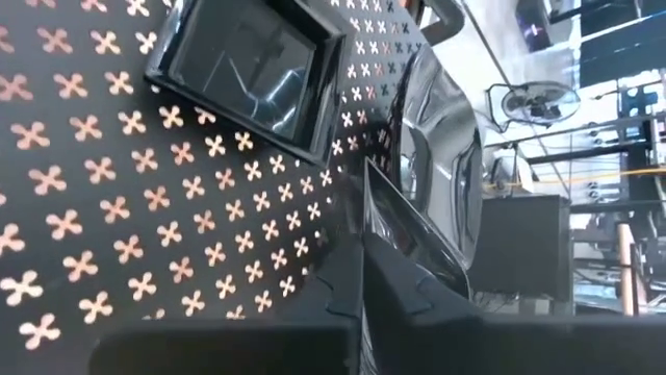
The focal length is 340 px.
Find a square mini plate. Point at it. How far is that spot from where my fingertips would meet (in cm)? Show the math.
Where the fingertips would meet: pixel (363, 248), depth ≈ 10.9 cm
Square mini plate: pixel (251, 56), depth ≈ 12.3 cm
Forward = object depth - fingertip depth = 12.3 - 10.9 = 1.4 cm
Right of the fingertips ≈ -3.9 cm
Down from the fingertips ≈ -6.7 cm
Straight-line distance = √(forward² + right² + down²) = √(1.4² + (-3.9)² + (-6.7)²) = 7.9 cm
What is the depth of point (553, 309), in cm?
197.8
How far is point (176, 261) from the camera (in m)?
0.100
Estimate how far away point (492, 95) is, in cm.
278.9
